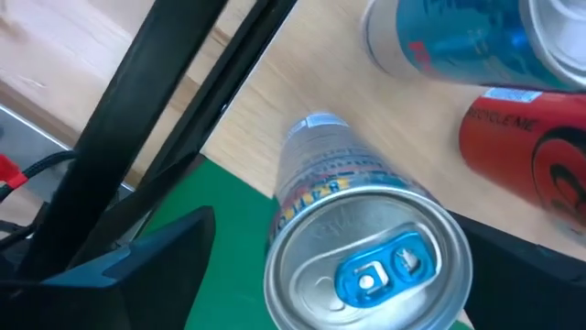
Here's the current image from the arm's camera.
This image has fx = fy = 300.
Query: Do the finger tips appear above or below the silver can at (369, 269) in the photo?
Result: Above.
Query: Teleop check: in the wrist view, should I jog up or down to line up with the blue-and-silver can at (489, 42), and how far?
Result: Up by 2.4 inches.
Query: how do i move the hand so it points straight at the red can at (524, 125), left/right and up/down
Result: Right by 3.9 inches, then up by 1.1 inches.
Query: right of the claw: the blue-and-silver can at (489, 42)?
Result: Yes.
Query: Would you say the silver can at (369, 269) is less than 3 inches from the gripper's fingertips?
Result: Yes.
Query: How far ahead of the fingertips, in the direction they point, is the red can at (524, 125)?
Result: Around 1.7 inches.
